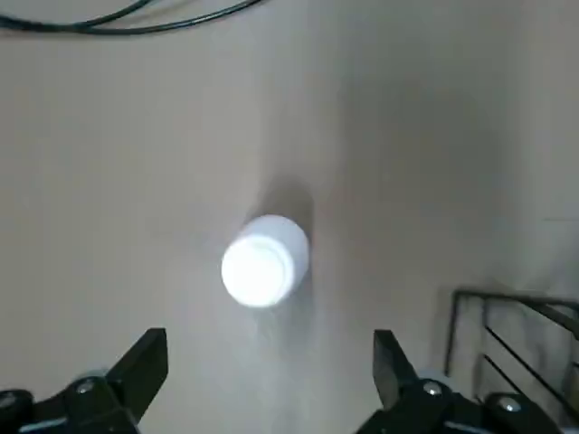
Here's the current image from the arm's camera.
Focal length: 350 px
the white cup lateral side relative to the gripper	left
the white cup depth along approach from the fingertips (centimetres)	10
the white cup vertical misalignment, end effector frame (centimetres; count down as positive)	-1
